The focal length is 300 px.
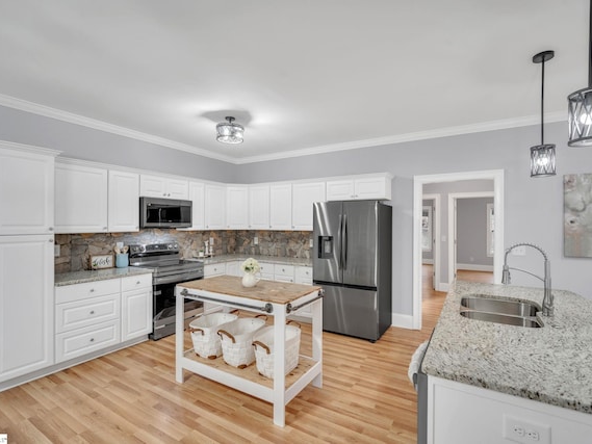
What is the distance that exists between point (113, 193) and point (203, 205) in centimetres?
133

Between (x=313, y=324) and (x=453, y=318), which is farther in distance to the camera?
(x=313, y=324)

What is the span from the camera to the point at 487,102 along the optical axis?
2.97 m

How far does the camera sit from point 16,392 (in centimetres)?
270

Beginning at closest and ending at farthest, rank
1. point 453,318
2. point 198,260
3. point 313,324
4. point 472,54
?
point 453,318, point 472,54, point 313,324, point 198,260

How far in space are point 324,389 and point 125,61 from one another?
10.5 ft

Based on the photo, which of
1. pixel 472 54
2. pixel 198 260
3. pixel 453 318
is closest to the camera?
pixel 453 318

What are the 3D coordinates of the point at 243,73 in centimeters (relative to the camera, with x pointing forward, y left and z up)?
(253, 43, 126)

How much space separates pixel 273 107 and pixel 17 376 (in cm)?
349

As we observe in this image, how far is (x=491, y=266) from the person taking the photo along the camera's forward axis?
29.9ft

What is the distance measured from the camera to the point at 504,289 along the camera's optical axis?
2394 millimetres

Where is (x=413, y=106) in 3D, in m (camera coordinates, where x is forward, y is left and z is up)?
(3.12, -1.27, 1.24)

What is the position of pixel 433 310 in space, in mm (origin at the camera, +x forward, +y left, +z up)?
(4974, -2371, -1522)

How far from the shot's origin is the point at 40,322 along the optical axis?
289 cm

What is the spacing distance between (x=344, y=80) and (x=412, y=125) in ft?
4.93

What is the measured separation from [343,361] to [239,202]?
3.12 metres

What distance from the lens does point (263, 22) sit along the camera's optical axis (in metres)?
1.89

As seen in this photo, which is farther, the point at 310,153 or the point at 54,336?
the point at 310,153

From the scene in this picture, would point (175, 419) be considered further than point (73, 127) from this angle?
No

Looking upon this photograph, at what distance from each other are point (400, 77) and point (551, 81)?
53.1 inches

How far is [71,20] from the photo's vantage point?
6.31 ft

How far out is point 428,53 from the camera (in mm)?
2155

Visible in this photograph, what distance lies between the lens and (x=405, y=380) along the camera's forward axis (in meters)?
2.76
